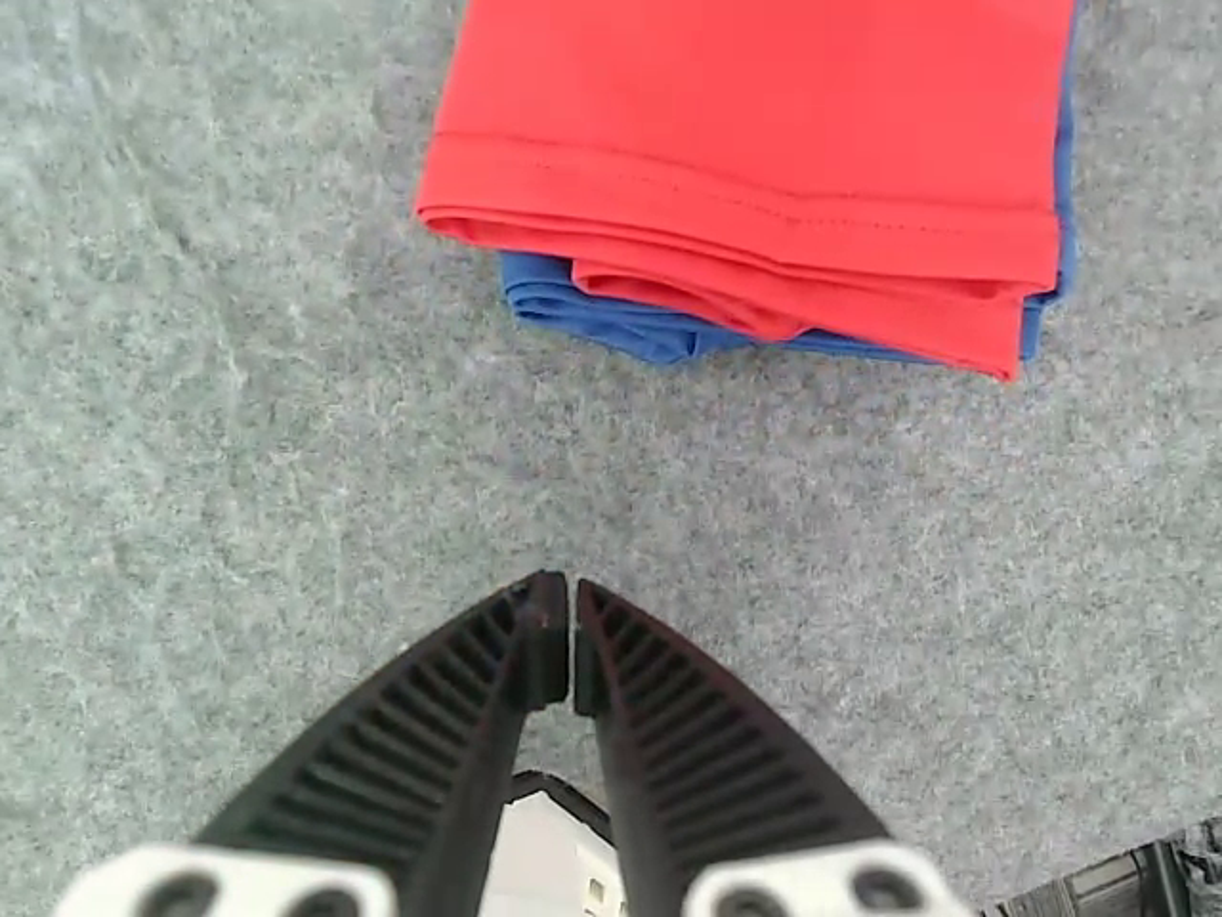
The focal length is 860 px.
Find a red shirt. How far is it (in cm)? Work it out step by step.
Position in the image: (764, 115)
Opposite edges: (419, 184), (1068, 189)
Apparent size = sqrt((1068 - 419)^2 + (189 - 184)^2) = 649 px
Actual size ≈ 14.6 cm
Distance = focal length * actual size / apparent size = 860 * 14.6 / 649 = 19.3 cm
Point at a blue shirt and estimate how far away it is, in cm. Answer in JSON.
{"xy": [631, 331], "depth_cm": 23.0}
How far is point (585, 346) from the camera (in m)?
0.241
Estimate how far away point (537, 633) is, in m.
0.118
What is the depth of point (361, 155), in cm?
23.4
